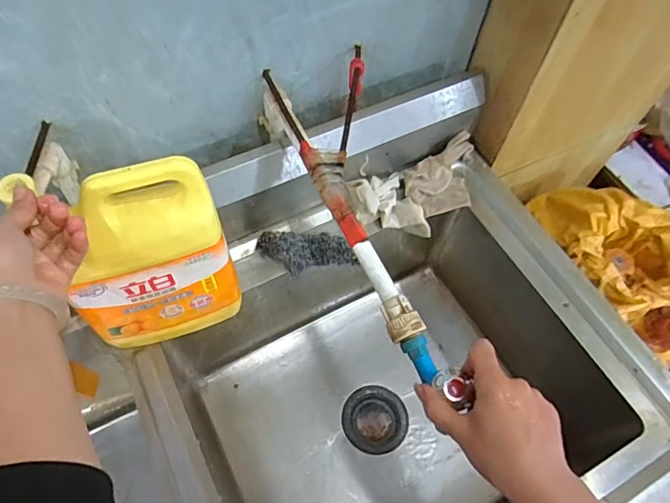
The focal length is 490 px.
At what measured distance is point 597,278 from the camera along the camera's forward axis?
2.681ft

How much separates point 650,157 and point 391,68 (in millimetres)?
757

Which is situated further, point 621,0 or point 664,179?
point 664,179

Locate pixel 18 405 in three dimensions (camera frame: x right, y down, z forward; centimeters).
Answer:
(-18.1, 8.8, 28.0)

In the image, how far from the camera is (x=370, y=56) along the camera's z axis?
0.707m

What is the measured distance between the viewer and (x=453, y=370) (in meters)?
0.456

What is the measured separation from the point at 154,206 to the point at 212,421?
0.499 m

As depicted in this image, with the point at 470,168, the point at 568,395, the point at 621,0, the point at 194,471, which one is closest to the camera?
the point at 194,471

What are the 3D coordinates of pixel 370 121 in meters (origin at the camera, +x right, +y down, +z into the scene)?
(0.053, -0.192, 0.722)

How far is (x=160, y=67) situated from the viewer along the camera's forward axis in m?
0.554

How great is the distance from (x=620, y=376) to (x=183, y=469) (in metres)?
0.583

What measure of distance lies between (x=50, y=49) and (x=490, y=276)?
697 millimetres

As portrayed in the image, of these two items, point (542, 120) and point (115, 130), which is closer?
point (115, 130)

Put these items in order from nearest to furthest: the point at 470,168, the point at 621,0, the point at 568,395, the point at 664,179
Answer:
the point at 621,0, the point at 568,395, the point at 470,168, the point at 664,179

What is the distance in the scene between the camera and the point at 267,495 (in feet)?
2.629

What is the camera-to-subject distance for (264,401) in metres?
0.888

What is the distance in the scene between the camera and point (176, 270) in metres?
0.540

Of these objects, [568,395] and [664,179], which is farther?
[664,179]

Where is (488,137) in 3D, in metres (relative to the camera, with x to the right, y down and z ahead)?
(0.265, -0.197, 0.845)

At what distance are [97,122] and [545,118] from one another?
0.676 metres

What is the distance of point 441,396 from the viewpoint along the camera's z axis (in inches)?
17.19

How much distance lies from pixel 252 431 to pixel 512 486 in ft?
1.883

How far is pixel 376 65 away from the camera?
0.729 metres
